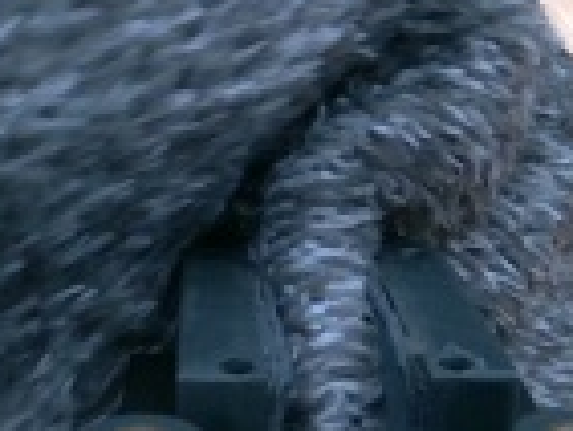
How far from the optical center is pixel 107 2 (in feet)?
0.260

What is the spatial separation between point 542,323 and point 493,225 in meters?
0.016

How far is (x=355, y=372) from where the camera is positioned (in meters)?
0.085

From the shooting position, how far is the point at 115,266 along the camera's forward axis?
87 mm

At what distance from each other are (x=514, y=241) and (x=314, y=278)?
0.028 meters

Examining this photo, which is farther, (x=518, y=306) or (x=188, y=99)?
(x=518, y=306)

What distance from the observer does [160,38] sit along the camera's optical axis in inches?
3.20

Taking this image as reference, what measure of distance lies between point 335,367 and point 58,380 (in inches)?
1.08

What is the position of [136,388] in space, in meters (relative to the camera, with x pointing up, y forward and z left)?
(-0.017, 0.087, 0.015)

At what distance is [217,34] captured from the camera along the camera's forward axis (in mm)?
83

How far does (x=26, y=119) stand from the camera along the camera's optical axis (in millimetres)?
77

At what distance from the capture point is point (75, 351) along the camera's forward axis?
87 millimetres

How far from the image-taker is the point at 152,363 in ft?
0.293

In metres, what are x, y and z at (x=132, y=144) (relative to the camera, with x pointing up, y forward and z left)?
(0.007, 0.082, 0.015)

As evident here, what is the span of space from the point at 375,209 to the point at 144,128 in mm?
26

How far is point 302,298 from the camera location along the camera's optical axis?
0.088m

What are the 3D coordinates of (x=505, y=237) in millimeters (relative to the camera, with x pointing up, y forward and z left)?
(-3, 104, -25)

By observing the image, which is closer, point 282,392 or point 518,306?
point 282,392

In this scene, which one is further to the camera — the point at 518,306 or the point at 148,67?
the point at 518,306

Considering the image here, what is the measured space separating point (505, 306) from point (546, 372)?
0.013m
